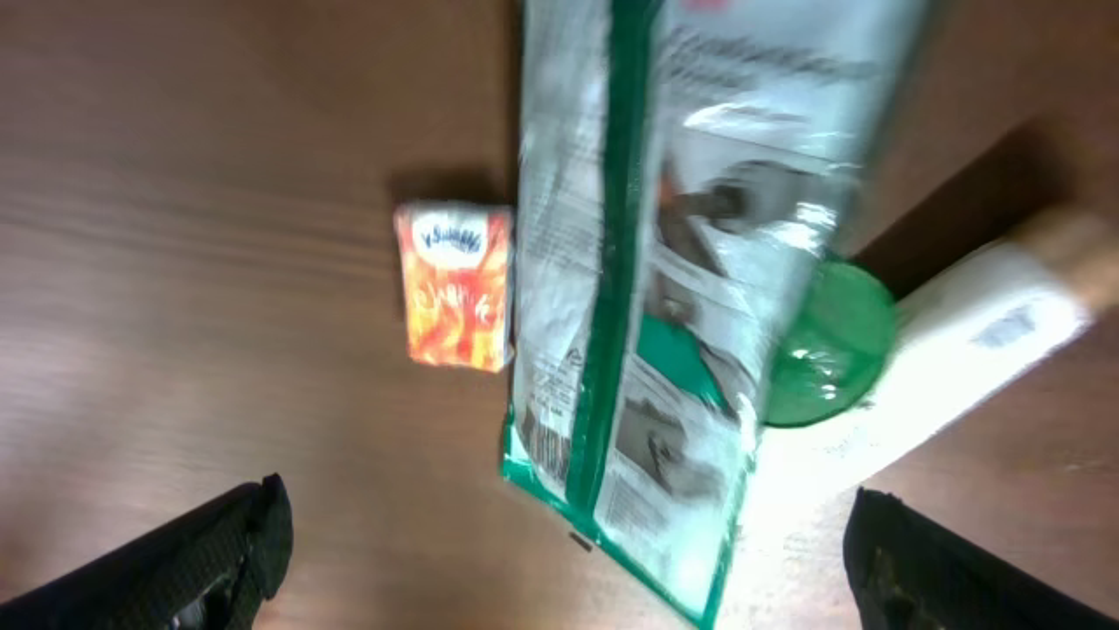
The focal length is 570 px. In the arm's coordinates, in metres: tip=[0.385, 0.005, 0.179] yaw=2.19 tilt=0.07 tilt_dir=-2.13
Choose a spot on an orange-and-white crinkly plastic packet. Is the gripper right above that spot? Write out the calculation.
Orange-and-white crinkly plastic packet: at (457, 252)
Going straight down, the gripper lands at: (568, 247)
Error right in the picture: about -0.047 m
Error up in the picture: about 0.004 m
Picture right, in the arm's axes = (cos(yaw), sin(yaw)) = (cos(2.19), sin(2.19)) = (-0.580, 0.814)
Picture up, in the arm's axes = (-sin(yaw), cos(yaw)) = (-0.814, -0.580)
Move = error right * picture right + error up * picture up = -0.047 * (-0.580, 0.814) + 0.004 * (-0.814, -0.580) = (0.024, -0.041) m
Goal = tip + move = (0.385, 0.005) + (0.024, -0.041) = (0.409, -0.036) m
Distance to move = sqrt(0.024^2 + (-0.041)^2) = 0.048 m
Lined up (within 0.02 m)? 0.048 >= 0.02, so no
